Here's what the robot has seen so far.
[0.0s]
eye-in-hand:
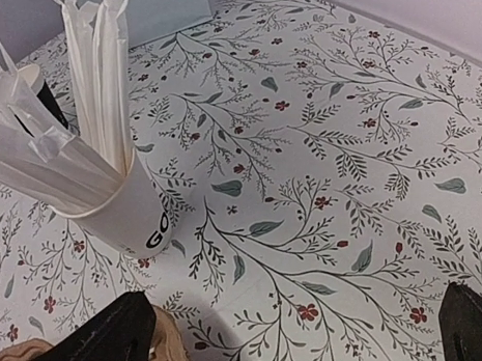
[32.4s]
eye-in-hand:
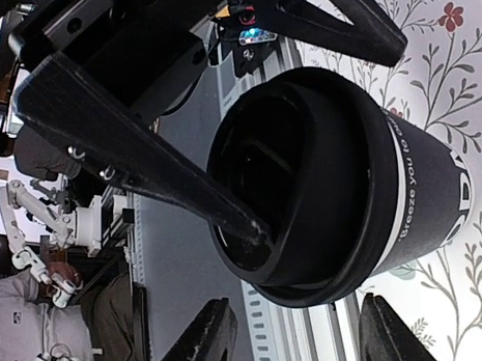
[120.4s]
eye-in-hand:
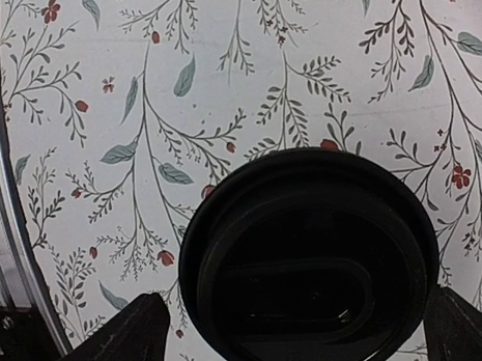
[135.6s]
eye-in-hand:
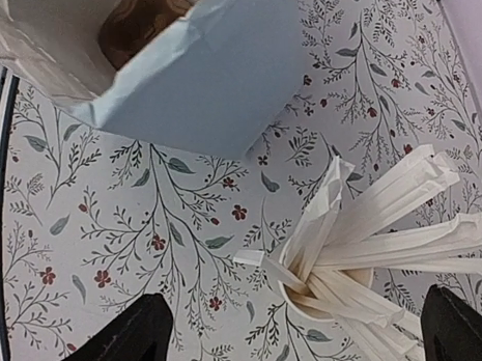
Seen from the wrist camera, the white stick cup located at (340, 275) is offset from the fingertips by 4.3 cm right.
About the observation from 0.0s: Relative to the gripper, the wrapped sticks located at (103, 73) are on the left.
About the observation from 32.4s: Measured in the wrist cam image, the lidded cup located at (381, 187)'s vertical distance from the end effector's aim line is 3.2 cm up.
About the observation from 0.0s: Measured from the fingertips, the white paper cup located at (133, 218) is 20.7 cm away.
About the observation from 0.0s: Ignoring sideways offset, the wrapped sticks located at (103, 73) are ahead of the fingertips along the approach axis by 14.6 cm.
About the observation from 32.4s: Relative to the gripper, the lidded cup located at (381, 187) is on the right.
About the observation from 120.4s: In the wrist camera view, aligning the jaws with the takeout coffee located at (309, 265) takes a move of 0.4 cm right and 1.1 cm up.
